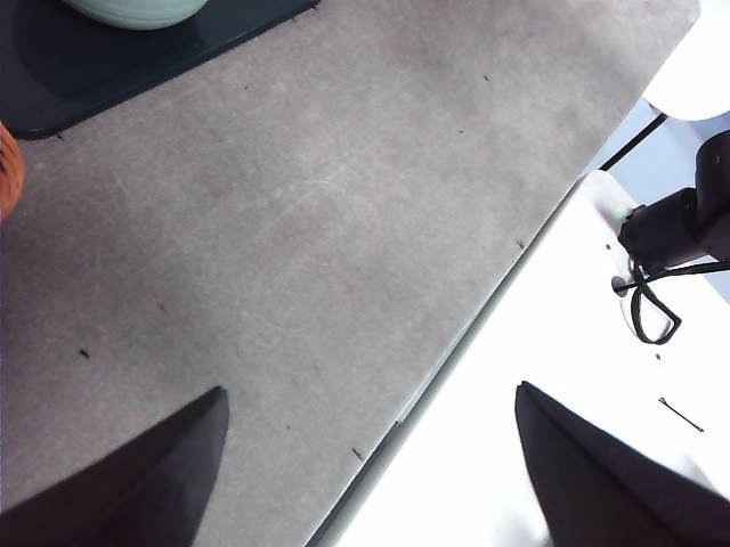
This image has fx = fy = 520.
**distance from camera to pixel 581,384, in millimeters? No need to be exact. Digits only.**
406

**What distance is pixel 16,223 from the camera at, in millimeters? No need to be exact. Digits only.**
264

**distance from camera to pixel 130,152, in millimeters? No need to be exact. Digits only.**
302

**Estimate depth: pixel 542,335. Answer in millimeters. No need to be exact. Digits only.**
403

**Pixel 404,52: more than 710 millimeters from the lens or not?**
No.

